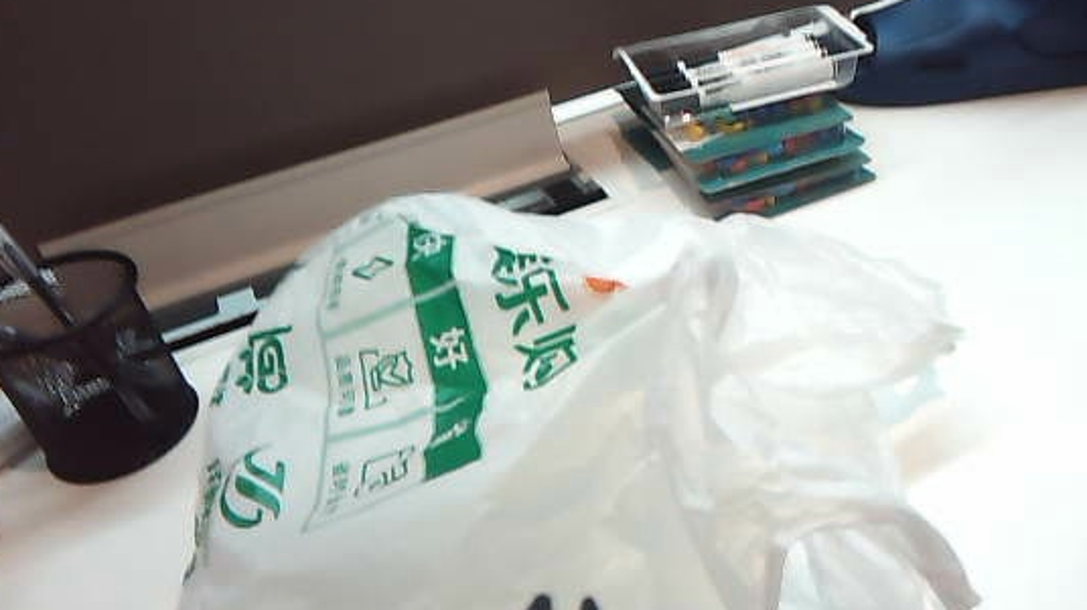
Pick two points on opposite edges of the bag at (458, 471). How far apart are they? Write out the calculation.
Real size ≈ 28.9 cm
Edge pixels: (203, 471), (891, 471)
Size in pixels = 891 - 203 = 688 px
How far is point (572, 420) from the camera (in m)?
0.314
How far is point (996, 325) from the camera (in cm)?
53.4
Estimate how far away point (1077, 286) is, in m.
0.554
